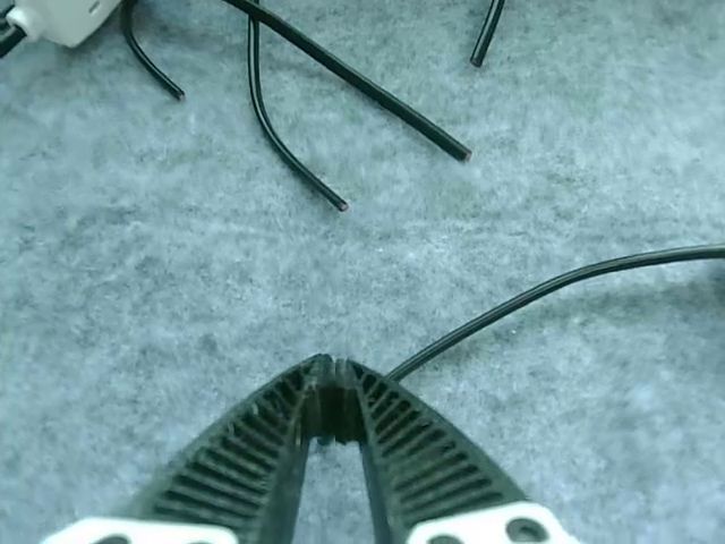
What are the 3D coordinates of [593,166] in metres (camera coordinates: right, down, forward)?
(0.075, -0.037, 0.177)

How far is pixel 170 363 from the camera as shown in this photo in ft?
0.507

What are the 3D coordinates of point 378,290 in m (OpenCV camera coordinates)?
(0.001, 0.006, 0.161)

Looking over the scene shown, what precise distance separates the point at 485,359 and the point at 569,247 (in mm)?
47

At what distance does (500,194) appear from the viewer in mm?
173

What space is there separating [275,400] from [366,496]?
4.7 cm

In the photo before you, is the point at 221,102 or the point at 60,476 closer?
the point at 60,476

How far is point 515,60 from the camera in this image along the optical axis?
0.198 m

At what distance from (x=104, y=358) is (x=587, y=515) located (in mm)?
144

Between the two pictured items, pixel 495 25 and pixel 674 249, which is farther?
pixel 495 25

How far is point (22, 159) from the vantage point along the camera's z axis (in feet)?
0.621

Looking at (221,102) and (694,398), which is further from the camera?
(221,102)

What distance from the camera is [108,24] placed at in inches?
8.58

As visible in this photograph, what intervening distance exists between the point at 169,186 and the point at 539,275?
0.130 metres

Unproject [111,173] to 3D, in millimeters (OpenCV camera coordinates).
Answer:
(-95, -36, 185)

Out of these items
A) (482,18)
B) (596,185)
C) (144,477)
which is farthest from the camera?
(482,18)

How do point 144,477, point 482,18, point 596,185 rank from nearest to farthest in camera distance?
point 144,477, point 596,185, point 482,18

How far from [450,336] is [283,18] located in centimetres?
15.4

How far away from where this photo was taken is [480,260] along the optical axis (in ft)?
0.537

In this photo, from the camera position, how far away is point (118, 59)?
0.686 feet

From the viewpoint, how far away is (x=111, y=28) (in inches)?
8.53

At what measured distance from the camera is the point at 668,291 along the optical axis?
156mm

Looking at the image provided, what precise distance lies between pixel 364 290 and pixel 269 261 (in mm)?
33
